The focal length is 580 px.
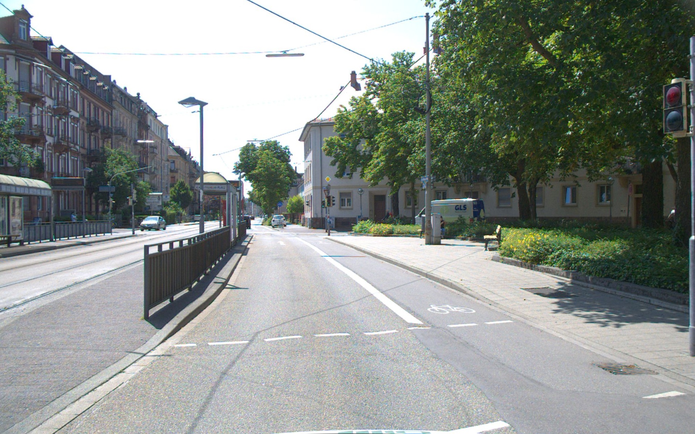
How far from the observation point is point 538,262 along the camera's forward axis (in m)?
15.0

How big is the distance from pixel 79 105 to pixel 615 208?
57473 millimetres

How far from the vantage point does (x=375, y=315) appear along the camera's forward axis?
9366mm

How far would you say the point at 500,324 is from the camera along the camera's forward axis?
875 centimetres

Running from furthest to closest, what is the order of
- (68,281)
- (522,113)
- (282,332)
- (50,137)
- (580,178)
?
(50,137), (580,178), (522,113), (68,281), (282,332)

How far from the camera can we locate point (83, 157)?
6912 centimetres

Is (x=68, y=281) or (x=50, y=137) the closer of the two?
(x=68, y=281)

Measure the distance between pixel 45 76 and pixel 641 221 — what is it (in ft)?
184

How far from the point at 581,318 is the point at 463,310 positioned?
1.90 metres

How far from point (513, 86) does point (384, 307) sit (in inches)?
210

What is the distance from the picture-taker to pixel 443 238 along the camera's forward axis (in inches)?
1174

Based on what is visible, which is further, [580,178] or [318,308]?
[580,178]

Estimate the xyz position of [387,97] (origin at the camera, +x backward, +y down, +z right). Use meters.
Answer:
(-40.58, -7.71, 2.40)

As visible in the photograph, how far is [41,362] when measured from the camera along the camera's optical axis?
229 inches

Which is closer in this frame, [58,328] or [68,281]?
[58,328]

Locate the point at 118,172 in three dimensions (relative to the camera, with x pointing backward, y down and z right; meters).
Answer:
(-67.82, -4.54, -27.26)

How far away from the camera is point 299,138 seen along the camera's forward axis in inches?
2757

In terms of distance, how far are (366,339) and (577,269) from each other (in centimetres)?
736

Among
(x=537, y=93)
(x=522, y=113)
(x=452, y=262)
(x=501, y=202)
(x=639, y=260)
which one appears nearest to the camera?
(x=639, y=260)

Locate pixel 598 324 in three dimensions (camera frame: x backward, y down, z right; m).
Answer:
(-8.65, 1.57, 3.63)

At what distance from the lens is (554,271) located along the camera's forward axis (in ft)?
45.0

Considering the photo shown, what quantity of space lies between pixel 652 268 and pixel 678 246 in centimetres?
181

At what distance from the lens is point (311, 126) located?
196ft
